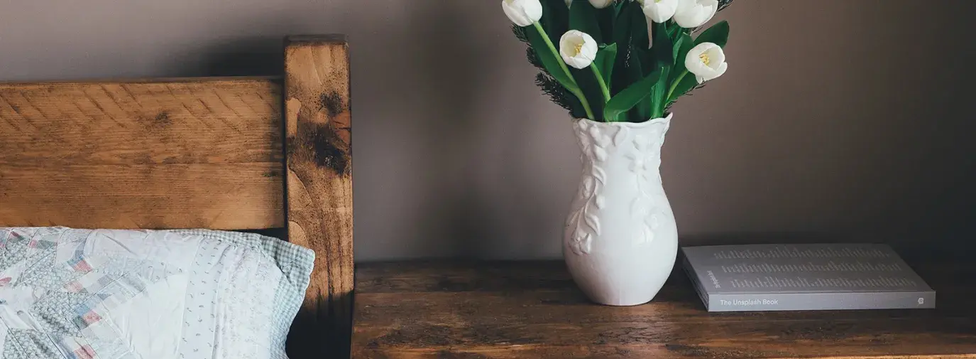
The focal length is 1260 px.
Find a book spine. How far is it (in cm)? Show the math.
Position in the image: (822, 301)
Endpoints: (708, 302), (933, 298)
Span in the image = √((933 − 708)² + (302 − 298)²) = 225 px
Actual span ≈ 24.5 cm
Depth = focal length × actual span ÷ span in the image = 1260 × 24.5 ÷ 225 = 137.2 cm
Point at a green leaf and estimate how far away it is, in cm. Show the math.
Position in the image: (549, 60)
Endpoints: (526, 28), (572, 90)
Span in the image = √((572 − 526)² + (90 − 28)²) = 77 px
Actual span ≈ 7.8 cm
Depth = focal length × actual span ÷ span in the image = 1260 × 7.8 ÷ 77 = 127.6 cm
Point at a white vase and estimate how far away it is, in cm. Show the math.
Position in the image: (621, 215)
Endpoints: (619, 304), (622, 122)
Span in the image = √((622 − 619)² + (304 − 122)²) = 182 px
Actual span ≈ 19.4 cm
Depth = focal length × actual span ÷ span in the image = 1260 × 19.4 ÷ 182 = 134.3 cm
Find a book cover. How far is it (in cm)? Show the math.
Position in the image: (804, 277)
Endpoints: (685, 271), (933, 291)
Span in the image = √((933 − 685)² + (291 − 271)²) = 249 px
Actual span ≈ 27.9 cm
Depth = focal length × actual span ÷ span in the image = 1260 × 27.9 ÷ 249 = 141.2 cm
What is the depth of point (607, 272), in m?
1.356
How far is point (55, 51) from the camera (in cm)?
141.5
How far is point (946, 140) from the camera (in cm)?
154.8
